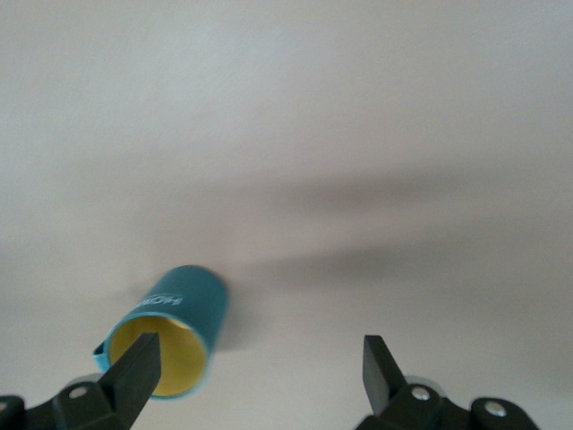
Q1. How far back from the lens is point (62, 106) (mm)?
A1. Looks like 313 millimeters.

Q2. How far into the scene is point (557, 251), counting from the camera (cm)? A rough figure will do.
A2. Depth: 34 centimeters.

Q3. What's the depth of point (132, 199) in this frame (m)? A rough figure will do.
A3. About 0.33 meters.

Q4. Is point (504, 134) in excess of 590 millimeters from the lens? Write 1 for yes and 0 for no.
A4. 0

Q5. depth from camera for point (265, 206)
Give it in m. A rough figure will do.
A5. Estimated at 0.33 meters.

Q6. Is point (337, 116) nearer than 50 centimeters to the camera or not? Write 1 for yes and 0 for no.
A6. 1

